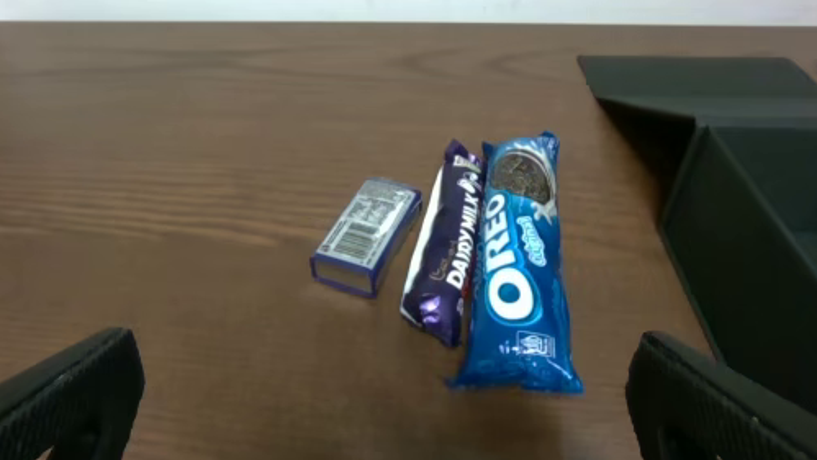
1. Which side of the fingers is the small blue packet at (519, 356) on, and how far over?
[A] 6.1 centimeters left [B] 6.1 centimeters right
B
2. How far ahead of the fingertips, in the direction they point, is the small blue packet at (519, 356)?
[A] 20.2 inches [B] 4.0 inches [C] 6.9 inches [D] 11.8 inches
B
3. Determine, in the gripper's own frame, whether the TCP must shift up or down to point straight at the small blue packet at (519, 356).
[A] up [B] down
B
